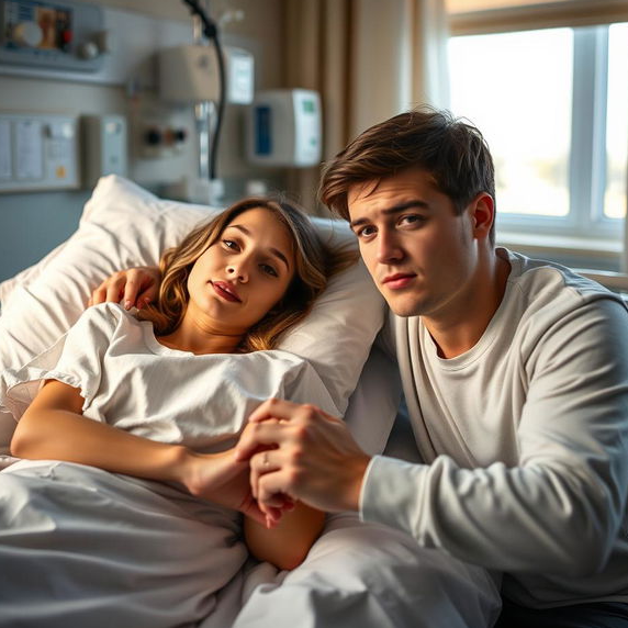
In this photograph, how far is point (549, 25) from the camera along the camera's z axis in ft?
9.61

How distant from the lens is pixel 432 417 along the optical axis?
141cm

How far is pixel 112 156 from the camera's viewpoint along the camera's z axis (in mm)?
2701

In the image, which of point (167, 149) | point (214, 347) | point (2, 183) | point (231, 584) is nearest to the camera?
point (231, 584)

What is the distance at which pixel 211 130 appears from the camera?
3145mm

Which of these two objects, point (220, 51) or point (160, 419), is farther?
point (220, 51)

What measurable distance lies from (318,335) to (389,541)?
0.48 metres

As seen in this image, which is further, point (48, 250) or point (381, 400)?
point (48, 250)

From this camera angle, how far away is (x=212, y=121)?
124 inches

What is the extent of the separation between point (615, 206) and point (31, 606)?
9.04 feet

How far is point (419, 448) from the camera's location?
149cm

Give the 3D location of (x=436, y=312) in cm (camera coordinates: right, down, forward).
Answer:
(20, 0, 131)

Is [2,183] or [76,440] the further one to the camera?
[2,183]

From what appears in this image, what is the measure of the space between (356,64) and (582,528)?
2596mm

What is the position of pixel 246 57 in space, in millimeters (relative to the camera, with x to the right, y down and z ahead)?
(-258, -981, 2988)

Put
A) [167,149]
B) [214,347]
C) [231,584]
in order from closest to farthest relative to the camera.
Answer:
[231,584] < [214,347] < [167,149]

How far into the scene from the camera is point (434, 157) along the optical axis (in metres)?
1.27

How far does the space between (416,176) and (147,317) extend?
0.65 metres

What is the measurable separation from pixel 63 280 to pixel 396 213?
84cm

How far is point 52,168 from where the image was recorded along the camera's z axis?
8.34 ft

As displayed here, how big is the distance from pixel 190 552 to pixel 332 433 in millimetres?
318

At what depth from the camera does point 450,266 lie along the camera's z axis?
126 cm

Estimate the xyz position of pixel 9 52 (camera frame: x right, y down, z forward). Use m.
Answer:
(-0.91, -0.78, 2.33)
